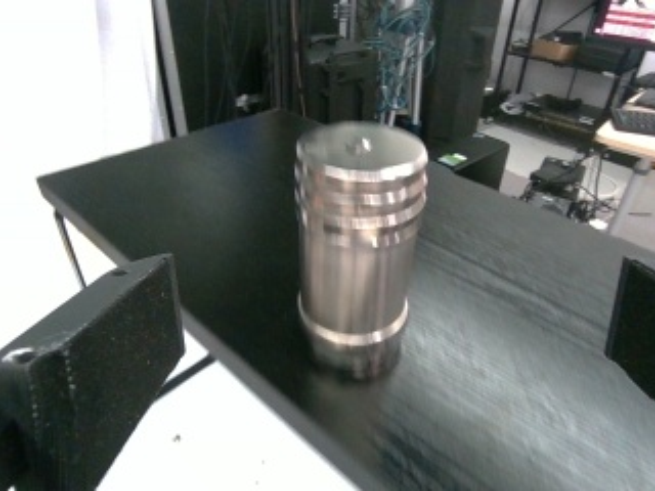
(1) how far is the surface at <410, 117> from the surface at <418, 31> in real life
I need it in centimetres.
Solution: 45.8 cm
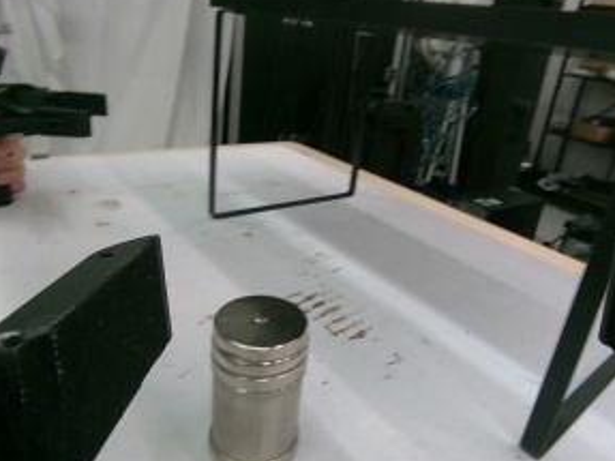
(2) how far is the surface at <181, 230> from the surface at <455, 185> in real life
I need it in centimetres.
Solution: 238.8 cm
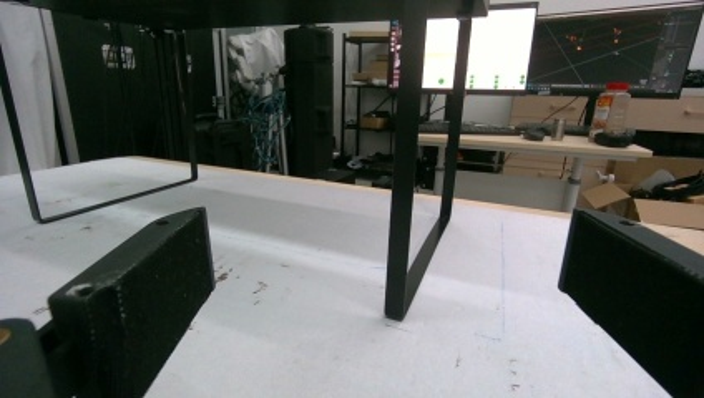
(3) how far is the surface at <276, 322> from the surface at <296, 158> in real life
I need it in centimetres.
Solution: 247.3 cm
